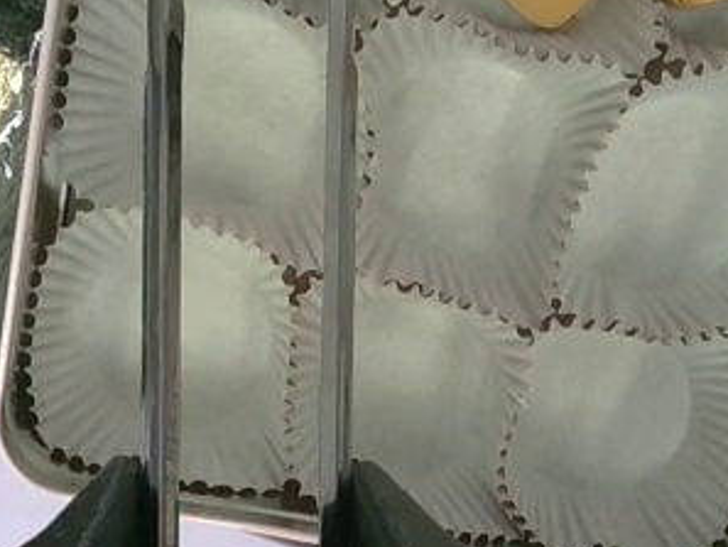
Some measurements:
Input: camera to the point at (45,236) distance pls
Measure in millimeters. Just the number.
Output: 211
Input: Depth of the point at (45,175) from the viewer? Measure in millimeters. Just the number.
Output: 207
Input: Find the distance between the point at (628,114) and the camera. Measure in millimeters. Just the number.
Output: 229
